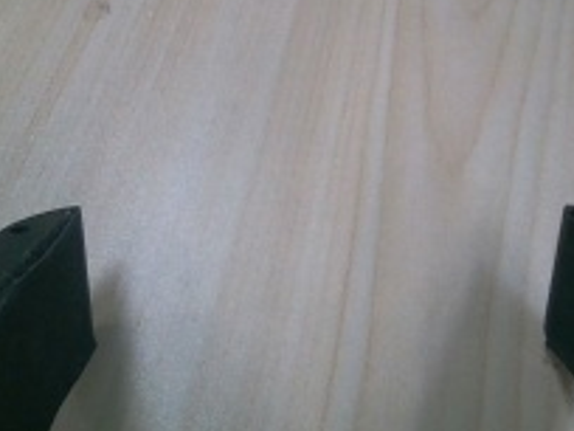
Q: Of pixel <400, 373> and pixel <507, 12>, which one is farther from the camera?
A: pixel <507, 12>
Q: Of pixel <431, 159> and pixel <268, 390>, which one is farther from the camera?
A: pixel <431, 159>
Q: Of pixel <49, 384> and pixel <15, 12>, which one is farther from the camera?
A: pixel <15, 12>
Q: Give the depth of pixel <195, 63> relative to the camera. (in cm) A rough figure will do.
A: 13 cm
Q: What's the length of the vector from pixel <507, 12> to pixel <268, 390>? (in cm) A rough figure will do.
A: 10 cm
